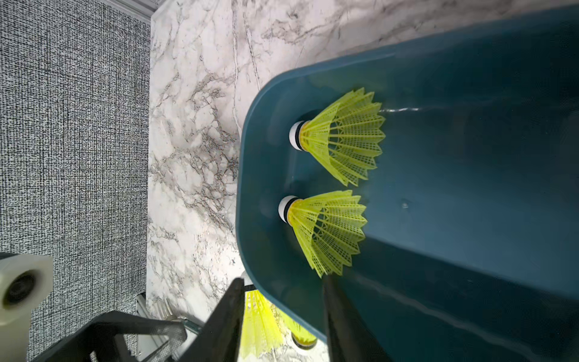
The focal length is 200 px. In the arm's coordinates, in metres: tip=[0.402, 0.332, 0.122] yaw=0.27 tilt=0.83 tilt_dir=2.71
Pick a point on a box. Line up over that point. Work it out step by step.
Box: at (469, 194)
Spot straight below the gripper: (360, 242)
Gap right in the picture ≈ 0.070 m
Gap up in the picture ≈ 0.041 m
Picture right, in the arm's axes = (cos(yaw), sin(yaw)) = (cos(0.27), sin(0.27)) = (0.964, 0.267)
Picture up, in the arm's axes = (-sin(yaw), cos(yaw)) = (-0.267, 0.964)
Move = gap right × picture right + gap up × picture up = 0.070 × (0.964, 0.267) + 0.041 × (-0.267, 0.964) = (0.057, 0.058) m
Target = tip + move = (0.402, 0.332) + (0.057, 0.058) = (0.459, 0.390) m
Length of the move = √(0.057² + 0.058²) = 0.081 m
Lined up before the move (within 0.02 m)? 0.081 ≥ 0.02, so no
